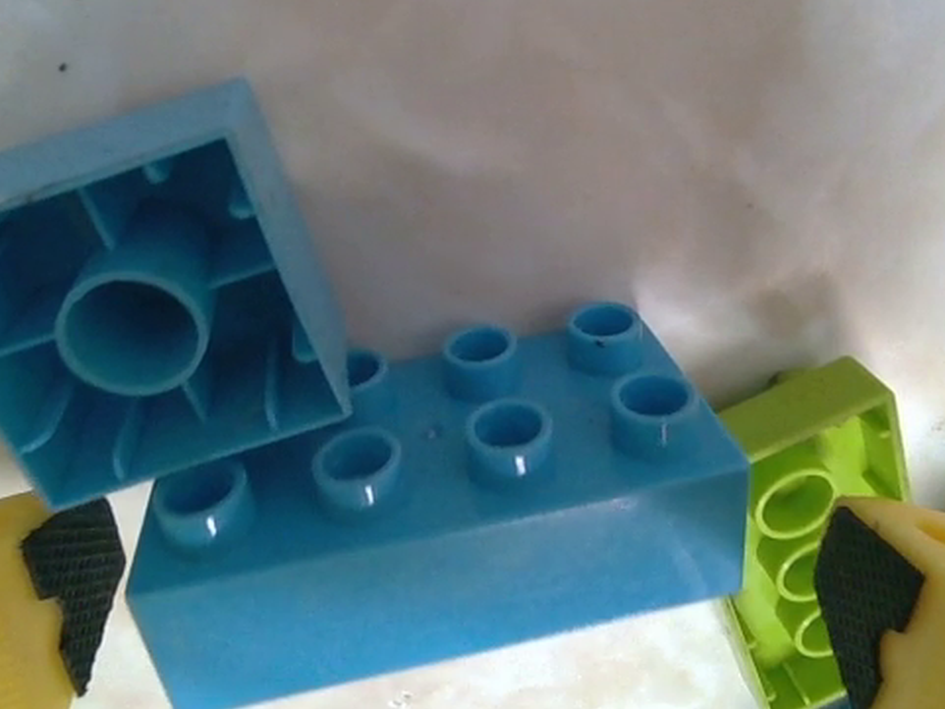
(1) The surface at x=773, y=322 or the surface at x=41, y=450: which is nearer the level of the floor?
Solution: It's the surface at x=773, y=322.
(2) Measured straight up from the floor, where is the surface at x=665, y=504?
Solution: Its height is 1.2 inches.
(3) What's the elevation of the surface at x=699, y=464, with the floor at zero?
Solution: It's 1.2 inches up.
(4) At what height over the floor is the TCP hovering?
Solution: The tips are 0.7 inches up.
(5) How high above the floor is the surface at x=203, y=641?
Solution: Its height is 1.2 inches.
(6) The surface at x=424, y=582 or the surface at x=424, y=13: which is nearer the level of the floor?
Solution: The surface at x=424, y=13 is lower.
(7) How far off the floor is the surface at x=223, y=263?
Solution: Its height is 0.6 inches.
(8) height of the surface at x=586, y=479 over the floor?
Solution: Its height is 1.1 inches.
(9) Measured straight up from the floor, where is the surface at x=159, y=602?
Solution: Its height is 1.2 inches.
